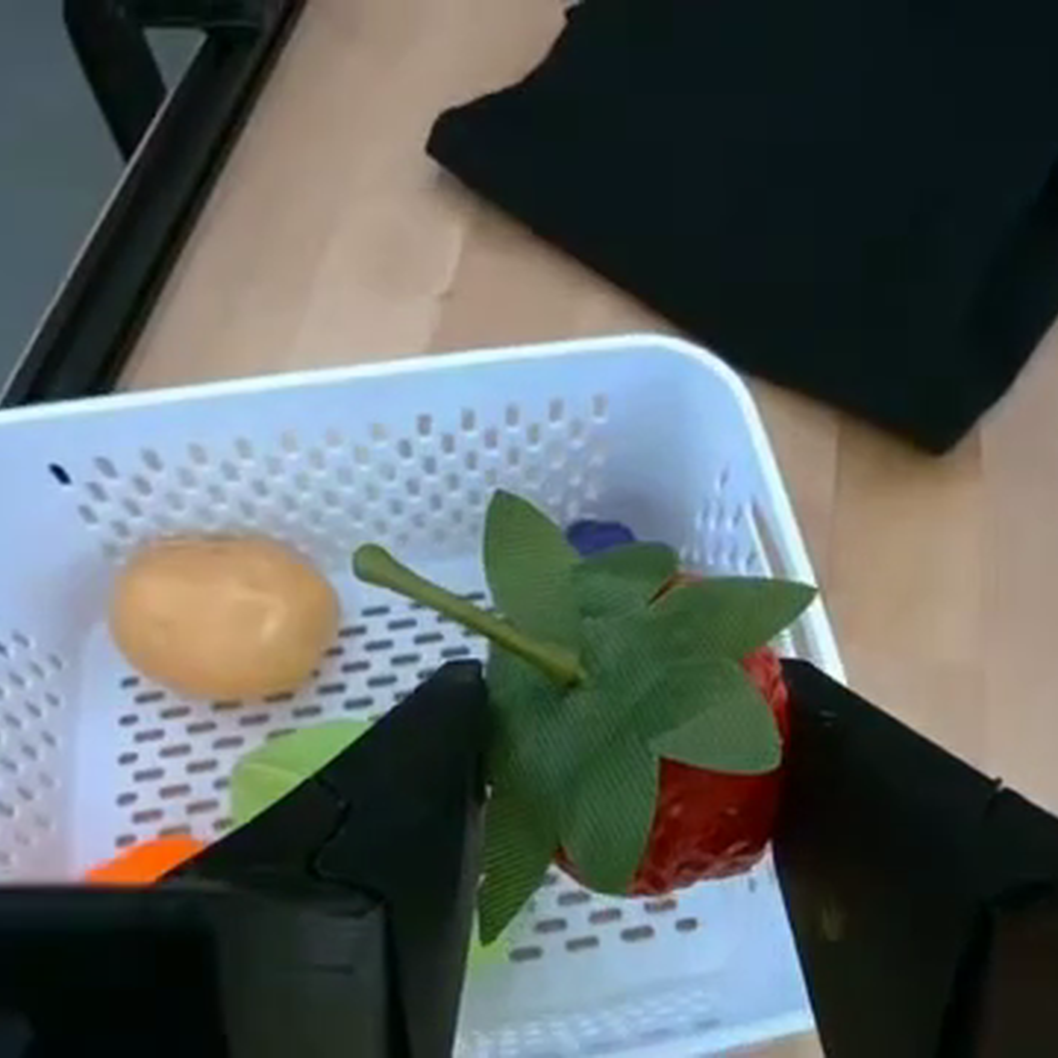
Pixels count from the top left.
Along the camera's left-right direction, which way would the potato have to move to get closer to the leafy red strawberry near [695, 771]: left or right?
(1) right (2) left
(1) right
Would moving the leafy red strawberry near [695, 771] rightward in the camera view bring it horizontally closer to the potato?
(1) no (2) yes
(1) no
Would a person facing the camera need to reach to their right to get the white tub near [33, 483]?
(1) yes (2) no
(1) yes
